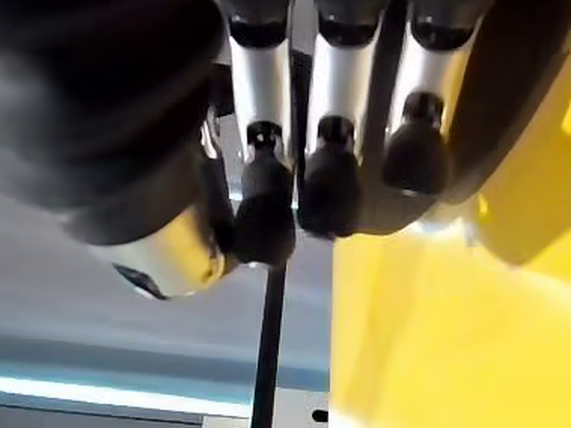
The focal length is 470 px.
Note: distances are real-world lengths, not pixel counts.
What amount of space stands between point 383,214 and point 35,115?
89mm

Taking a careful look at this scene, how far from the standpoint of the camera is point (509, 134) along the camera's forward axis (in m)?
0.122

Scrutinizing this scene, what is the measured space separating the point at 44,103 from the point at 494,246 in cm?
10.7

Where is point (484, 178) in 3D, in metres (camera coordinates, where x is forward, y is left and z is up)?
(0.127, -0.052, 0.009)

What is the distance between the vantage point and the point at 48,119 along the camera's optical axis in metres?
0.057

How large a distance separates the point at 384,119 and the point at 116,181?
2.61 inches

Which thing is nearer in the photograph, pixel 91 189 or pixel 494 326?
pixel 91 189

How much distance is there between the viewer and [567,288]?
93mm

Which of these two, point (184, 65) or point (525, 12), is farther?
point (525, 12)

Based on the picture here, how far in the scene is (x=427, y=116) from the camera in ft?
0.325

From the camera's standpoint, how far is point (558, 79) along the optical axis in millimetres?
110

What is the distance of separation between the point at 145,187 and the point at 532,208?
86 millimetres

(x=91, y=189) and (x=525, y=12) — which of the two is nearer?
(x=91, y=189)

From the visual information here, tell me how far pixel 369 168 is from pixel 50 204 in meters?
0.070

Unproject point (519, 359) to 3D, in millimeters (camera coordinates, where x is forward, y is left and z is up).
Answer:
(103, -51, -32)

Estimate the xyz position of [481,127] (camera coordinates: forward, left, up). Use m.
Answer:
(0.123, -0.050, 0.022)

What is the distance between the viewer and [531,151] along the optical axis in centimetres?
11.5

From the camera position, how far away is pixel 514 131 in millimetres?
121

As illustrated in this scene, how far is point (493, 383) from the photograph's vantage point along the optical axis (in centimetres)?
11.1

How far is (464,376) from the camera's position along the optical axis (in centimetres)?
12.4

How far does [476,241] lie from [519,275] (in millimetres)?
22
